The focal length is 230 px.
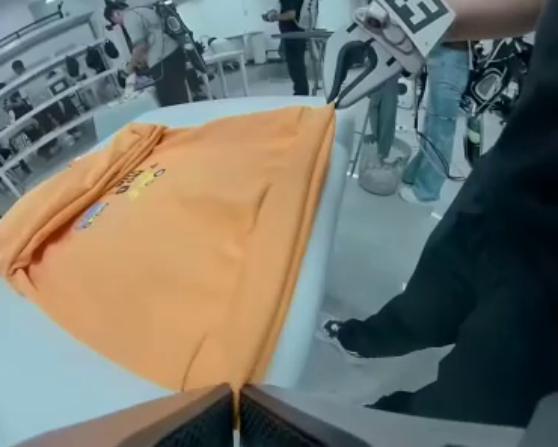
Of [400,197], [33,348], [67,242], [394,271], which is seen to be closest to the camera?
[33,348]

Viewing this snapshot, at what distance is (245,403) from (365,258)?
1.206 metres

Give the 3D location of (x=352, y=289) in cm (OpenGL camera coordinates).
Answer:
(35.7, -30.0, -106.1)

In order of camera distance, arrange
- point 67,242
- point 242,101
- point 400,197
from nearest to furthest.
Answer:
point 67,242, point 242,101, point 400,197

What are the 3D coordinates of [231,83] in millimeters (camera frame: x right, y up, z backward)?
(-820, 2791, -4275)

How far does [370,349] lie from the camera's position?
2.187ft

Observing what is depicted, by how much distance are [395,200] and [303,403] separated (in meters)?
1.657

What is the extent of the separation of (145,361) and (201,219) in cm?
14.0

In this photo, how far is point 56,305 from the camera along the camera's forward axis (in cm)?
15.1

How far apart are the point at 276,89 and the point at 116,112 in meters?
2.809

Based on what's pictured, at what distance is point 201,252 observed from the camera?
0.617 feet

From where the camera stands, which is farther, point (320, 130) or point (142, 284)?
point (320, 130)

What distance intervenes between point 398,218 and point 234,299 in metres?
1.470

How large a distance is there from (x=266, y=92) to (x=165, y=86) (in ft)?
7.012

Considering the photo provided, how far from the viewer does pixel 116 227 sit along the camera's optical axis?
0.218 meters

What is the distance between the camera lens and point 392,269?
3.746 feet

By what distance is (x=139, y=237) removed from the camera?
202mm

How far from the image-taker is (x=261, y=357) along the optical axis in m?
0.129

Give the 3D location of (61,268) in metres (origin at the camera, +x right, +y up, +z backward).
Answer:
(-0.244, -0.039, -0.182)

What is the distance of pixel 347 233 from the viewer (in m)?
1.314

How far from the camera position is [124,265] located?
0.589 ft

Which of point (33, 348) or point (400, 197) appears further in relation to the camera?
point (400, 197)

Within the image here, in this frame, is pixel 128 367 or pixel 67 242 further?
pixel 67 242
